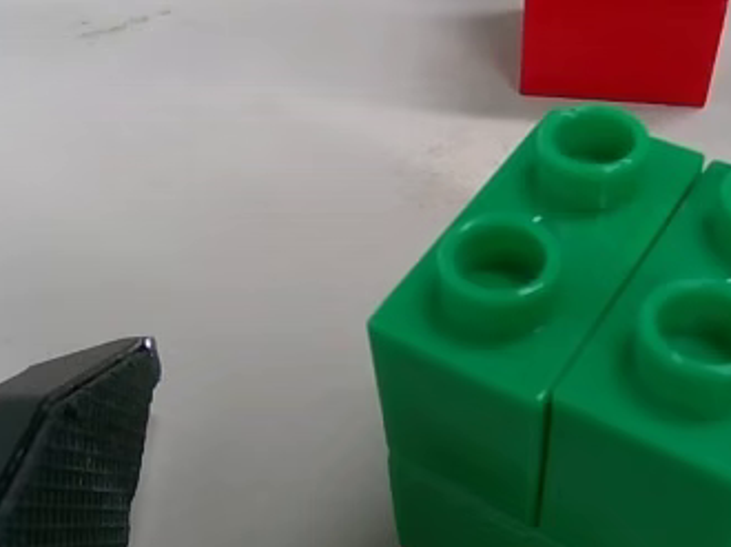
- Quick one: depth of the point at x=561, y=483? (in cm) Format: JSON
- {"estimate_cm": 6.7}
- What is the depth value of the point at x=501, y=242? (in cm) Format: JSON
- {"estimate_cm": 7.1}
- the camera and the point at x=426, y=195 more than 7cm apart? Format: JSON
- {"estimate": true}
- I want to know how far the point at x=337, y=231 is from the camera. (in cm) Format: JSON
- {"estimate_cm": 12.5}
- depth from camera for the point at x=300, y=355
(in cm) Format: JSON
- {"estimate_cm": 10.9}
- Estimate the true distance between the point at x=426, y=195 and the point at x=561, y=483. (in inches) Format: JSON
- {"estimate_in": 2.7}
